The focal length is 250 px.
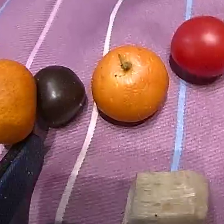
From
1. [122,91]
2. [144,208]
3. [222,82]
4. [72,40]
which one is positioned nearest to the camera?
[144,208]

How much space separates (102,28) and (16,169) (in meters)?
0.095

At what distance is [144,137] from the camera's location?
4.63 inches

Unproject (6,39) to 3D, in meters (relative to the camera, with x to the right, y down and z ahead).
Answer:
(-0.071, -0.044, 0.150)

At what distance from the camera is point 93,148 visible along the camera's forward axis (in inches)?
4.65

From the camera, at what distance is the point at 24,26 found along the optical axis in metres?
0.153

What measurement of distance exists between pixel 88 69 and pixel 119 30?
3.1 centimetres

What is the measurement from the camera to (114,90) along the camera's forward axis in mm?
103

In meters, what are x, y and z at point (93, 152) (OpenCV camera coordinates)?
(-0.009, 0.019, 0.118)

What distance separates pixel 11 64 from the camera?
0.099 metres

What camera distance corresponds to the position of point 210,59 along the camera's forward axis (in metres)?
0.108

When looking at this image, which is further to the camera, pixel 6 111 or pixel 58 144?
pixel 58 144

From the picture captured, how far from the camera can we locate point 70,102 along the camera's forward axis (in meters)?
0.114

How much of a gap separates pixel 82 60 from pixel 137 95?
50mm

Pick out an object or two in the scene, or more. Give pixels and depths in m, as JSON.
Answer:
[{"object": "orange", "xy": [2, 100], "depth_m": 0.090}, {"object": "dark plum", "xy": [59, 96], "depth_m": 0.113}]

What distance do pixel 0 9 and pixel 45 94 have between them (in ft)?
0.317

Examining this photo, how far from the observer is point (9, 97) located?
92 mm

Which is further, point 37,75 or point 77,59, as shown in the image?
point 77,59
